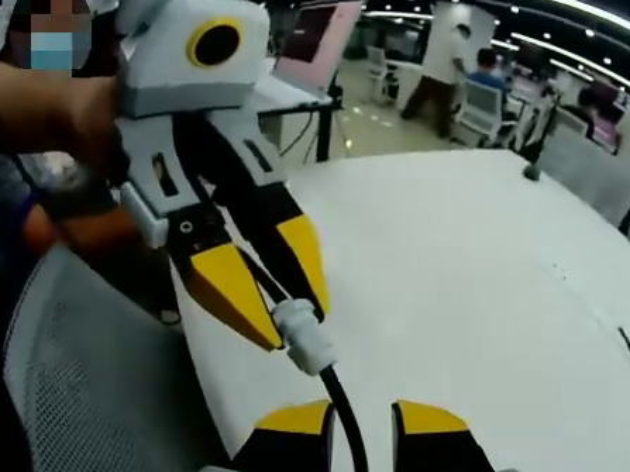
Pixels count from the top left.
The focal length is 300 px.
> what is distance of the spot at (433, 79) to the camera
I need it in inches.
About 116.0 inches.
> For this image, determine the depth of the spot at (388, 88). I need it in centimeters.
About 389.7 centimeters.
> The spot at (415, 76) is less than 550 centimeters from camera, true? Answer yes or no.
Yes.
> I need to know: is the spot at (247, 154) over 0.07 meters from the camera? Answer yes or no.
Yes.
